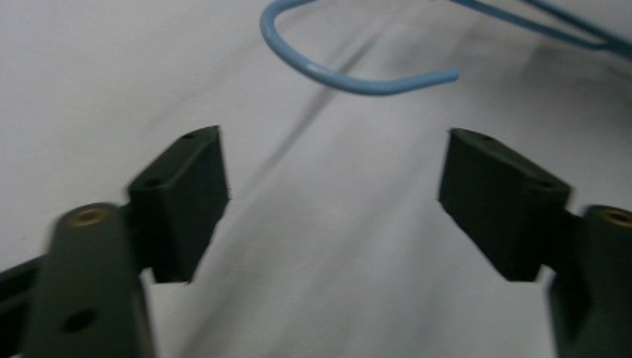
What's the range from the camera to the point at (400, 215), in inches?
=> 5.5 in
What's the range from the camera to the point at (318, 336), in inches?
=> 4.6 in
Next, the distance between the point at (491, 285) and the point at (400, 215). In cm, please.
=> 4.7 cm
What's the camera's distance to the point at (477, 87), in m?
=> 0.174 m
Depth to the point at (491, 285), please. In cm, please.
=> 13.4 cm
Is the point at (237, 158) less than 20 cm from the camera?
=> yes
